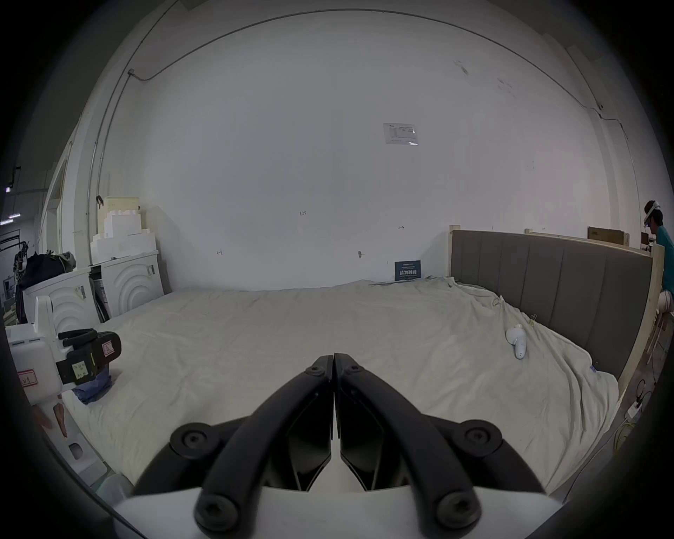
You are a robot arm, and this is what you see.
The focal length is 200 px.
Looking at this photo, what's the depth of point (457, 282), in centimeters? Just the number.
97.6

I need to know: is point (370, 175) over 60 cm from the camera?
yes

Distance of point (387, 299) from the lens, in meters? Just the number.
0.878

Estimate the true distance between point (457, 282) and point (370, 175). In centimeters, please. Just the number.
81.6

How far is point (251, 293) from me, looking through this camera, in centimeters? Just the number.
114.2

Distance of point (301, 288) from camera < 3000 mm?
yes

